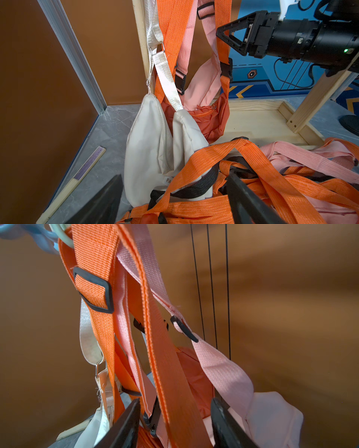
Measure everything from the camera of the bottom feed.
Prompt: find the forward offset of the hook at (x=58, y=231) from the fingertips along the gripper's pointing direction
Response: 7 cm along the approach axis.

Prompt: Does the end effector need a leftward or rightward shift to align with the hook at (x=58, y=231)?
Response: Left!

